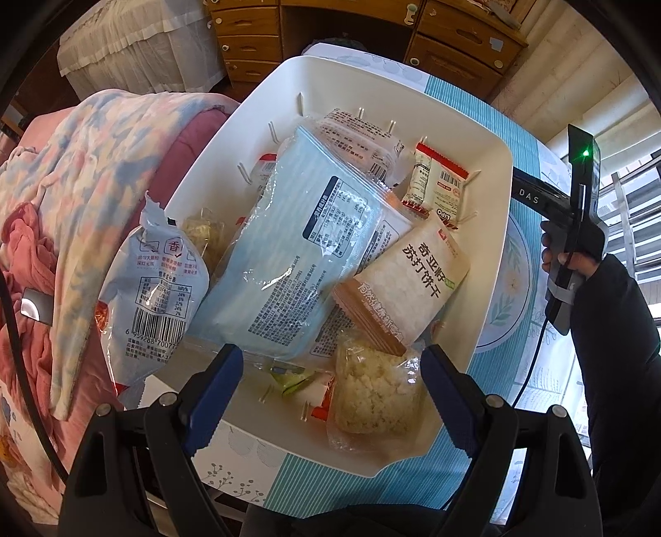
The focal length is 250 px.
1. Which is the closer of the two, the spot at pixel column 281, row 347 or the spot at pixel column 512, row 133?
the spot at pixel column 281, row 347
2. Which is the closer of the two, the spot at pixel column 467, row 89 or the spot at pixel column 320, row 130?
the spot at pixel column 320, row 130
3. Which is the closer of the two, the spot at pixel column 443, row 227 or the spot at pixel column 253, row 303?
the spot at pixel column 253, row 303
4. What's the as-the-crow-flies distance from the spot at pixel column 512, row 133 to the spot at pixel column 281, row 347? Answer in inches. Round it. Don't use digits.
nineteen inches
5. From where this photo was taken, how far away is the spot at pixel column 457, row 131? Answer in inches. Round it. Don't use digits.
eight inches
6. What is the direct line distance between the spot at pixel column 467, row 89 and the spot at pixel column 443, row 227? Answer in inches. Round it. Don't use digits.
thirty-five inches
